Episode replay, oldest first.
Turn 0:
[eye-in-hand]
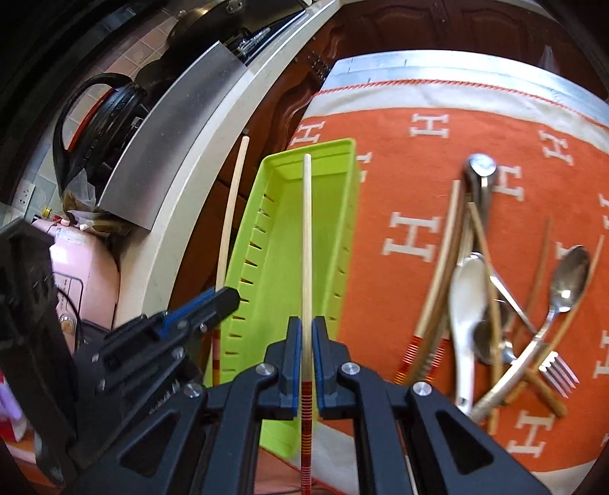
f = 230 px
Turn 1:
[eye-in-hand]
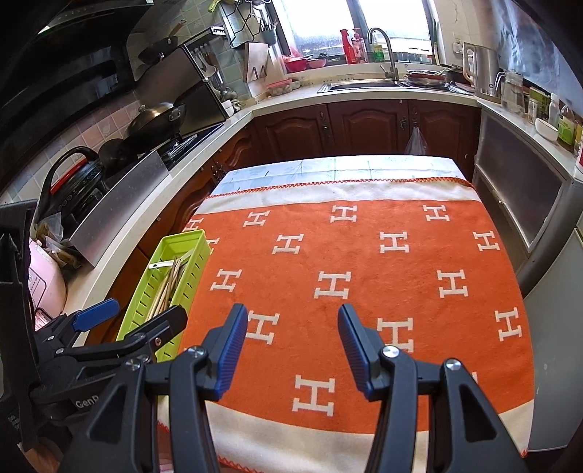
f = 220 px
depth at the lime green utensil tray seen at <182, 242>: 16.4 inches
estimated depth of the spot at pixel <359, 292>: 11.2 inches
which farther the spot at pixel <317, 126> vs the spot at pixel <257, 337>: the spot at pixel <317, 126>
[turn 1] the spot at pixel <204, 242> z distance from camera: 15.4 inches
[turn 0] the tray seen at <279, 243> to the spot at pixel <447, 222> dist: 7.1 inches
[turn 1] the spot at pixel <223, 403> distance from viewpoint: 8.7 inches
